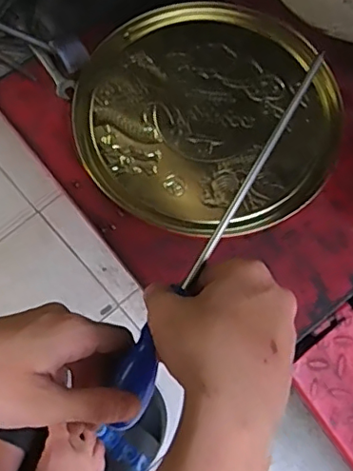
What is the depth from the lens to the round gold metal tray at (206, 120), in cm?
55.1
